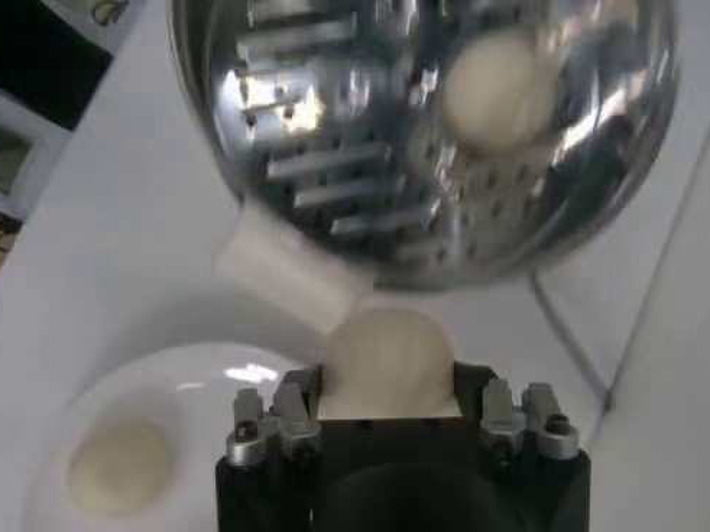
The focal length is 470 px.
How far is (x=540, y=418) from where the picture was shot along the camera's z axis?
15.7cm

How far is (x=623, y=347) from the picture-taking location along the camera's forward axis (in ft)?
1.566

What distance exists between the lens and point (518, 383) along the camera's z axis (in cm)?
46.5

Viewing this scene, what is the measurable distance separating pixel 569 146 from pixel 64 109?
3.062 feet

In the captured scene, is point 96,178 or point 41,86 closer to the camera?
point 96,178

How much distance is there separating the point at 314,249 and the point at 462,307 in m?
0.254

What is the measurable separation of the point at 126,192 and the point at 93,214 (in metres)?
0.036

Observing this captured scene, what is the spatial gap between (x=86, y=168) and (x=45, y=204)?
49 mm

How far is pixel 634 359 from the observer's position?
0.475 meters

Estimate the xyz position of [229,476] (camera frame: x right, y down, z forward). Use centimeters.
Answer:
(-3.6, 6.1, 13.9)

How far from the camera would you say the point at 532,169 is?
306mm

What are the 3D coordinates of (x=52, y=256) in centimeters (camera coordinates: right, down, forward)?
(-28.1, -0.9, 45.2)

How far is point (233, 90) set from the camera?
319 mm

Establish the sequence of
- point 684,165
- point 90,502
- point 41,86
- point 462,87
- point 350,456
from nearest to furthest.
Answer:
point 350,456 → point 462,87 → point 90,502 → point 684,165 → point 41,86

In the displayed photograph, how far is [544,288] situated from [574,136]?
8.68 inches

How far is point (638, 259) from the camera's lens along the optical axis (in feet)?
1.612

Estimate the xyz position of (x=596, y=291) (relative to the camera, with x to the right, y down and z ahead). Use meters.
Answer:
(0.255, 0.027, 0.485)

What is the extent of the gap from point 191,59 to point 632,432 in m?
0.494

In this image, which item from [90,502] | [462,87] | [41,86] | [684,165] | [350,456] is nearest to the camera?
[350,456]

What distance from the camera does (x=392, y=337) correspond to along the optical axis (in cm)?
22.8

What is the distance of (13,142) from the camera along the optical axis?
0.967m

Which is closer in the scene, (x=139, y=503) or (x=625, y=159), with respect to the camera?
(x=625, y=159)
